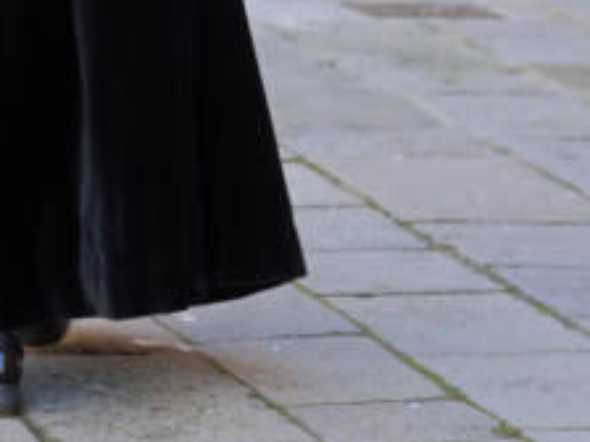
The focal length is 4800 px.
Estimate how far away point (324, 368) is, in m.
7.122
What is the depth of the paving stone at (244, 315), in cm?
751.8
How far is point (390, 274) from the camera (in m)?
7.844
